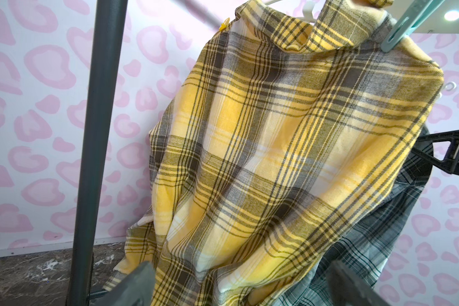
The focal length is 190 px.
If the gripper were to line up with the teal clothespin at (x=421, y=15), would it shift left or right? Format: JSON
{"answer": "right"}
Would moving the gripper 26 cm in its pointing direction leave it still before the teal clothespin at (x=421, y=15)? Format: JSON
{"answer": false}
